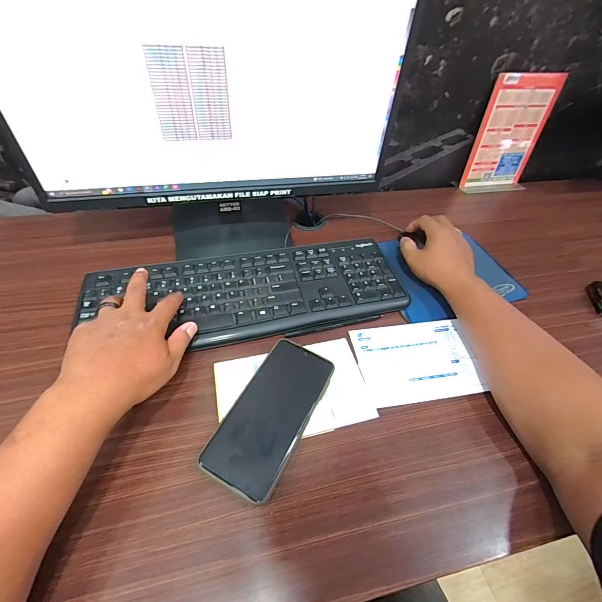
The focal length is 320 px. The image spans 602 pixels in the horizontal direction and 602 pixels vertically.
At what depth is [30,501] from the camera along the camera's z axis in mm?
220

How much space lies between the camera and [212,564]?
26.9 centimetres

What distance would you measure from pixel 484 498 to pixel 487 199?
673 millimetres

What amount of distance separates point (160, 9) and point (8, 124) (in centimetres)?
22.8

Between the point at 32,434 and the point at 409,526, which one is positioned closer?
the point at 32,434

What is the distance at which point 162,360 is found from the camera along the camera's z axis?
12.59 inches

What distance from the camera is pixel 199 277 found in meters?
0.459

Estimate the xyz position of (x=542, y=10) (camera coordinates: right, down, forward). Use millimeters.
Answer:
(395, -475, 528)

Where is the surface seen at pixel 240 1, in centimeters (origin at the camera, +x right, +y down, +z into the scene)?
(-7.8, -38.6, 41.7)

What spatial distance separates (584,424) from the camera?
29.5 cm

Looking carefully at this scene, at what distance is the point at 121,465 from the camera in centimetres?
31.4

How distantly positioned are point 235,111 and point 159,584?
571 millimetres

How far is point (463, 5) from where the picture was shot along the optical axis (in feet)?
1.636

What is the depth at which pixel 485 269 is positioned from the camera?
1.751 ft

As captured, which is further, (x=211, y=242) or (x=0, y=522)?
(x=211, y=242)

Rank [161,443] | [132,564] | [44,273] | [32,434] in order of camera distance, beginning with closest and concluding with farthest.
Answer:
[32,434] → [132,564] → [161,443] → [44,273]

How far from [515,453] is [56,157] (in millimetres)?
646

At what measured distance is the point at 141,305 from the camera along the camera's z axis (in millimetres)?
354

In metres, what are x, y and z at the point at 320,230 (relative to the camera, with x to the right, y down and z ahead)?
(0.036, -0.130, 0.596)

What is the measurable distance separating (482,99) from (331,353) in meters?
0.579

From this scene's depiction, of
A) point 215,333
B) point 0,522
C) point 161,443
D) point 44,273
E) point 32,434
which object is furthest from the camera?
point 44,273

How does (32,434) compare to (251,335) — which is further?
(251,335)
